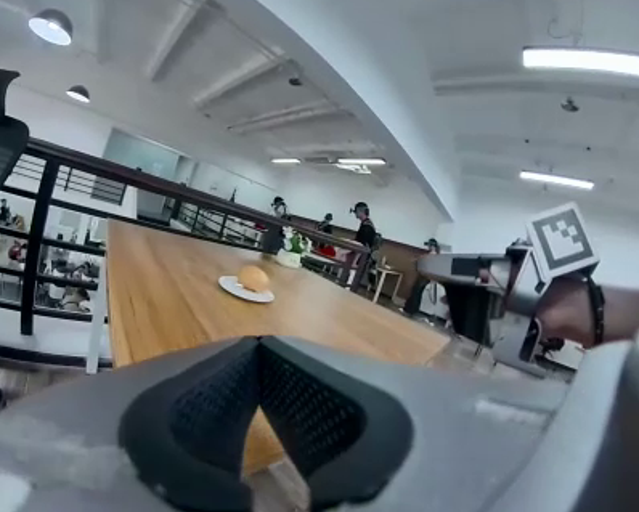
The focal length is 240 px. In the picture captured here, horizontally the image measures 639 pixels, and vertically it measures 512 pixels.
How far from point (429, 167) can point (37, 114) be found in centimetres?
773.7

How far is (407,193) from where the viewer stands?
18.218 ft

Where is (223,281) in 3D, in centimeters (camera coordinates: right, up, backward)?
(-25.0, -7.5, -62.0)

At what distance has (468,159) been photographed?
183.34 inches

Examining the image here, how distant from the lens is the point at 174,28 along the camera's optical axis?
243.0 cm

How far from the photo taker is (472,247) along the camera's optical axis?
5021mm

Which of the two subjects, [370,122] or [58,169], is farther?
[370,122]

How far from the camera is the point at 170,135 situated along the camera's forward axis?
479.0 centimetres

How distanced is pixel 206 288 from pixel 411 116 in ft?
10.011

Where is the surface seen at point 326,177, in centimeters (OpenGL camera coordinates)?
(24.2, 201.7, -617.6)

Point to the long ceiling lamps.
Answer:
[591, 63]

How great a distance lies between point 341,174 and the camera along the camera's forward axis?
19.850 ft

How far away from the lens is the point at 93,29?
197.3 cm

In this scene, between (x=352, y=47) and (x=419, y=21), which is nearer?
(x=352, y=47)

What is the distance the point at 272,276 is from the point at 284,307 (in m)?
0.282

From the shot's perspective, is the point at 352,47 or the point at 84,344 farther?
the point at 352,47

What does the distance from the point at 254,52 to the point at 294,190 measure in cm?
374.3

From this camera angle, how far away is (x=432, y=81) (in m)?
2.903
